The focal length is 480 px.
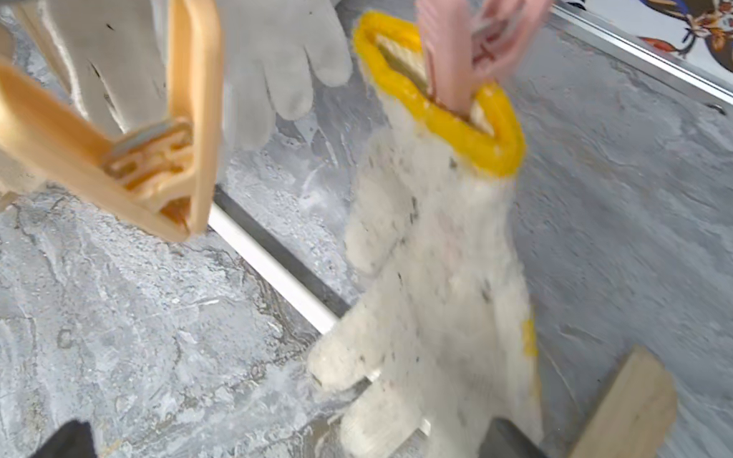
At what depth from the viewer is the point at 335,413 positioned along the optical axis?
0.303 metres

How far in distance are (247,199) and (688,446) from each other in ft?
0.990

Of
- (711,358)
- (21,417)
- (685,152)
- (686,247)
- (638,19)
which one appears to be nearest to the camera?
(21,417)

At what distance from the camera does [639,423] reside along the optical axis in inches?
12.24

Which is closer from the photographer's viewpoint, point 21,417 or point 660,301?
point 21,417

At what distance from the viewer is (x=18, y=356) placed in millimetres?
301

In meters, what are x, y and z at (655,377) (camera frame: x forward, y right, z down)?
(0.320, 0.162, 0.077)

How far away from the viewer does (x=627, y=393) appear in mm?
316

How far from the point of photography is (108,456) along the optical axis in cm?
28.3

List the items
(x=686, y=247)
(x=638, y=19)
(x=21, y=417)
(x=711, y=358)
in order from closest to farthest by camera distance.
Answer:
(x=21, y=417) → (x=711, y=358) → (x=686, y=247) → (x=638, y=19)

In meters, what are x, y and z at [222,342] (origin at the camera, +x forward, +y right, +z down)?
(0.316, -0.097, 0.069)

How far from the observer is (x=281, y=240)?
13.75 inches

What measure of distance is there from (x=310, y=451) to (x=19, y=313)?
0.221 meters

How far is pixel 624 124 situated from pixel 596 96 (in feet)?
0.100

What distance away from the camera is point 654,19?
0.454m

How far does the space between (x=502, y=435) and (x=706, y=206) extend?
1.165 feet

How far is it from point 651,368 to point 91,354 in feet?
1.138

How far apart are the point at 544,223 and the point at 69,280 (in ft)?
1.127

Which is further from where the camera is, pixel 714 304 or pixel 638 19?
pixel 638 19

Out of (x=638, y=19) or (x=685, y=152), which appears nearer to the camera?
(x=685, y=152)

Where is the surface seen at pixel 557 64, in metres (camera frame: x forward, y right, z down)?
(0.432, 0.159, -0.133)

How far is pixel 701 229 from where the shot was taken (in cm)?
37.1

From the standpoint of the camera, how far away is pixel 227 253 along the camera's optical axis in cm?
34.3
